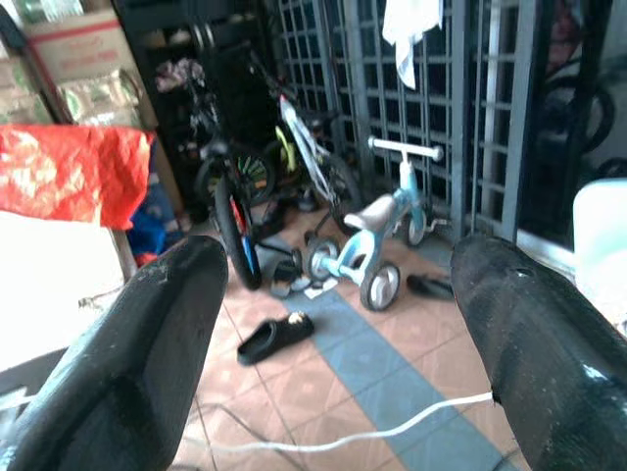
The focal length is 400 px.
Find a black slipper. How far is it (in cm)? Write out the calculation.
Pixel: (272, 336)
Endpoints: (237, 353), (307, 318)
Apparent span = √((307 - 237)² + (353 - 318)²) = 78 px
Real span ≈ 24.2 cm
Distance = focal length · real span / apparent span = 400 · 24.2 / 78 = 124.1 cm
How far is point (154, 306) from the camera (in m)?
0.07
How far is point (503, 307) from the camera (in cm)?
7.6
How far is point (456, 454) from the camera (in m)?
0.91
